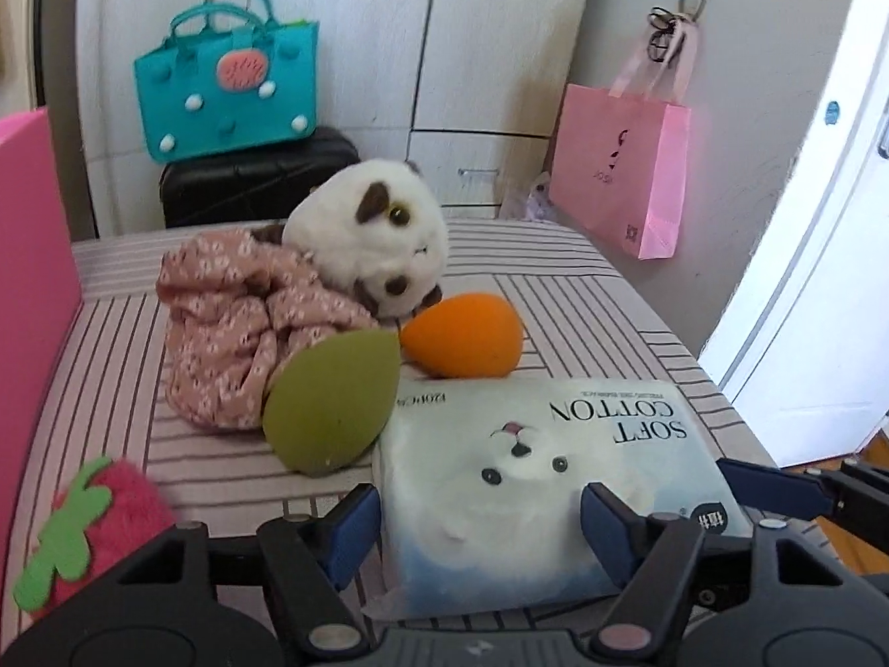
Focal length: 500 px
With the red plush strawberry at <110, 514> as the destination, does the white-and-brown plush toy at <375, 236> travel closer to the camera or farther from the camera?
closer
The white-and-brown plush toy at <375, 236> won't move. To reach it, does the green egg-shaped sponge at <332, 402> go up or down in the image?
up
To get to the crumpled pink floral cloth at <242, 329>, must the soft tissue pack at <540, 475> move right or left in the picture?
left
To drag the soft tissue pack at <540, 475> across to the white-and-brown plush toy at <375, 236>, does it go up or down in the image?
up
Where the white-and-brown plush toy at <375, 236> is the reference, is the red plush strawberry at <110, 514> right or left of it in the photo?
left
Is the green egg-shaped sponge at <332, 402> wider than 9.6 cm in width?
No
